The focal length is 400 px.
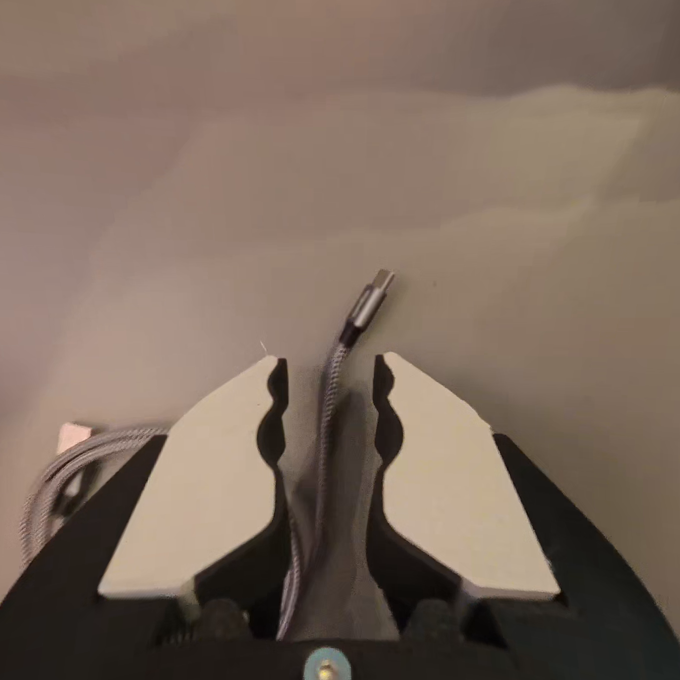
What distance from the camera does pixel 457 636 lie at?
0.169 feet

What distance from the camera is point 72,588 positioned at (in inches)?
2.21

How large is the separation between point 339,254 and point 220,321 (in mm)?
52

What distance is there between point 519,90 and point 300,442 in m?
0.155

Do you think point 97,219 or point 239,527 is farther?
point 97,219

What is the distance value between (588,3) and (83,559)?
0.231m

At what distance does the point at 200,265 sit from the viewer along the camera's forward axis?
16.0cm

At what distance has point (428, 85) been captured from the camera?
0.166 meters

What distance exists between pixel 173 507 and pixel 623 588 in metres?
0.076

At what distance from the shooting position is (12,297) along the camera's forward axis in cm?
15.8

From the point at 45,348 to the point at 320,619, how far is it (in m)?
0.152

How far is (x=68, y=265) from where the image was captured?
0.160 metres

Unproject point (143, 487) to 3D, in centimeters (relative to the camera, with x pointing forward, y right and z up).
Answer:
(7.5, -3.8, -2.9)

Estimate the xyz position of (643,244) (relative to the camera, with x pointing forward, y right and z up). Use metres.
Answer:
(0.160, 0.113, 0.034)

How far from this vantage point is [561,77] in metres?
0.166

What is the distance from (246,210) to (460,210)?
0.265ft

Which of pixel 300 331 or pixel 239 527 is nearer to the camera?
pixel 239 527

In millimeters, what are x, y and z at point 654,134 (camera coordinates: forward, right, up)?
(164, 115, 74)

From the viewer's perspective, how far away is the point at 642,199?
6.37 inches

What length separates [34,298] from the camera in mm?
158
